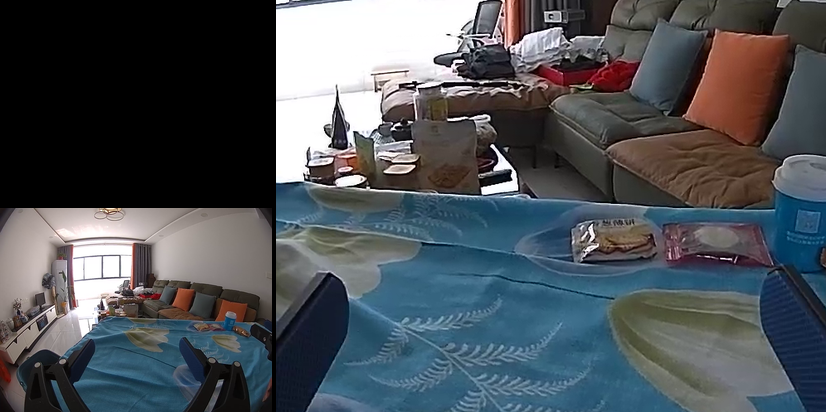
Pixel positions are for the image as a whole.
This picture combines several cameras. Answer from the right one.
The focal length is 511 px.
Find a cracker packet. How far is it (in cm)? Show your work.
Location: (613, 241)
Edge pixels: (570, 242), (654, 238)
Size in the image = √((654 - 570)² + (242 - 238)²) = 84 px
True size ≈ 6.6 cm
Distance from the camera = focal length · true size / size in the image = 511 · 6.6 / 84 = 40.1 cm
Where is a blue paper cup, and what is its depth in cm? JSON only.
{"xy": [810, 212], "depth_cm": 32.3}
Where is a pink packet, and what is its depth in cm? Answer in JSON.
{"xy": [716, 245], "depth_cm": 37.1}
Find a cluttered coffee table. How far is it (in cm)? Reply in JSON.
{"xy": [409, 162], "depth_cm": 115.6}
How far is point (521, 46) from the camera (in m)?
3.230
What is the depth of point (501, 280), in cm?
34.6
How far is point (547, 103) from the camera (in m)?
2.569
